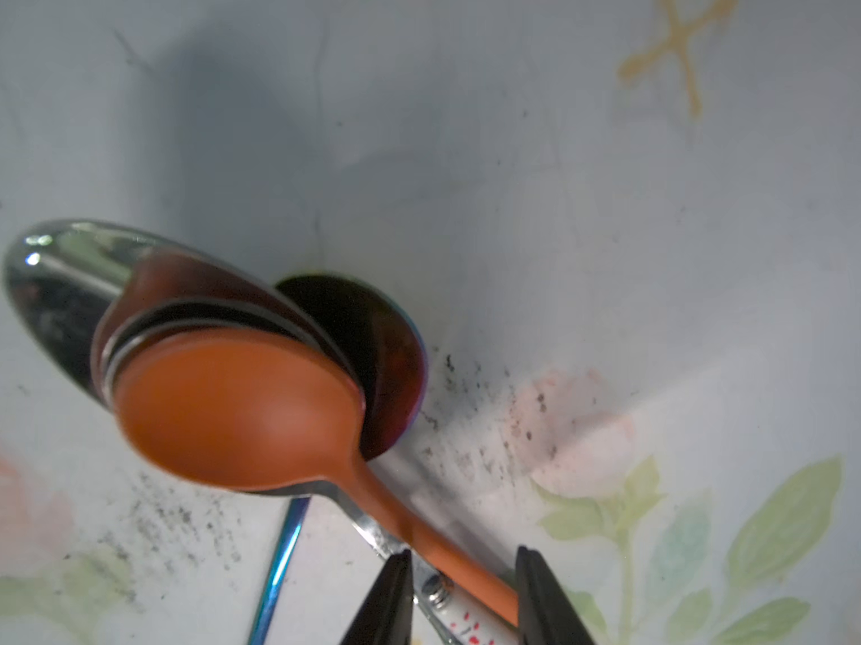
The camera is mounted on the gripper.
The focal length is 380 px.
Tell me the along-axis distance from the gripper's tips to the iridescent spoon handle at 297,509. Still 1.4 centimeters.
